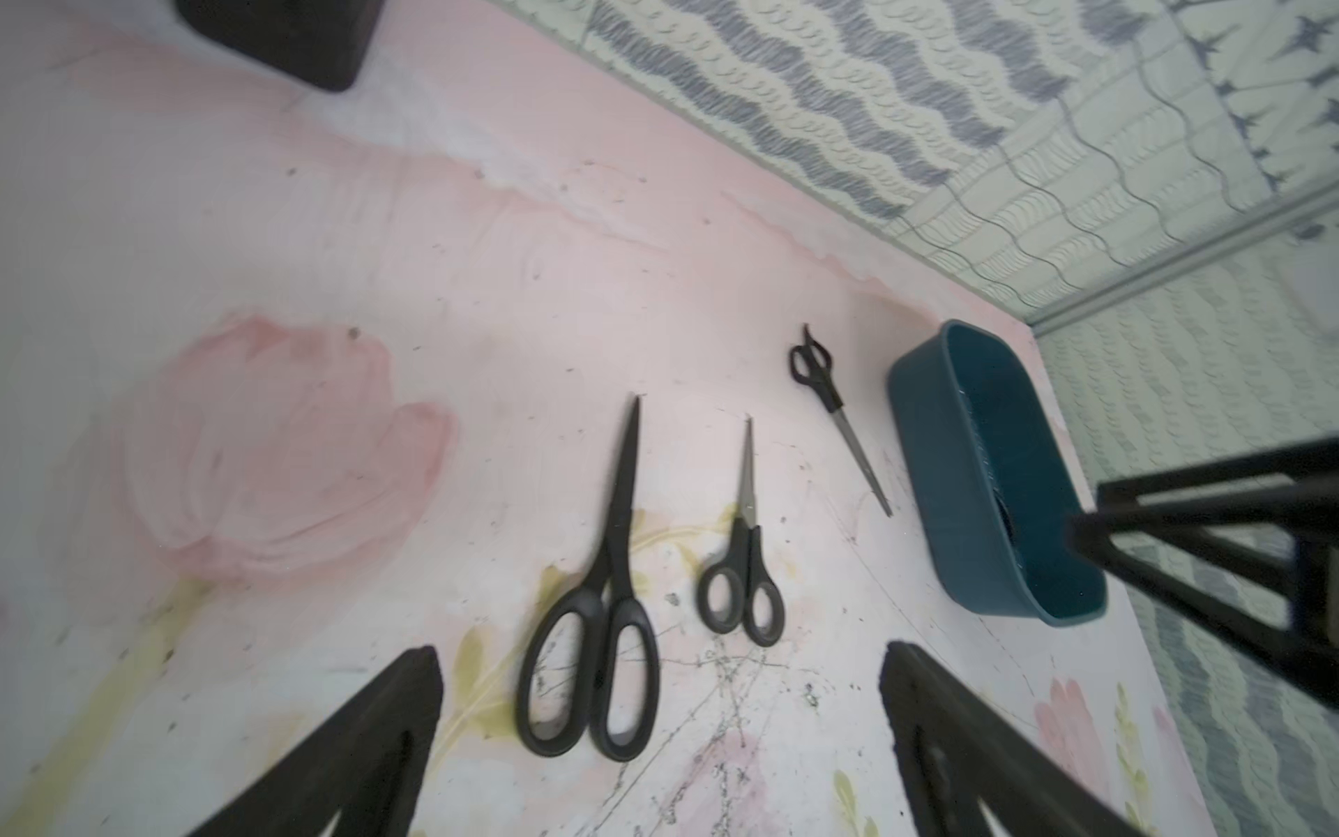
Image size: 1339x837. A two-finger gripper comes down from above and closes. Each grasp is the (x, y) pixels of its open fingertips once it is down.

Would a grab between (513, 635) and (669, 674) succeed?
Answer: Yes

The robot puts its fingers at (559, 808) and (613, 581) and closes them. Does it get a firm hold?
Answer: No

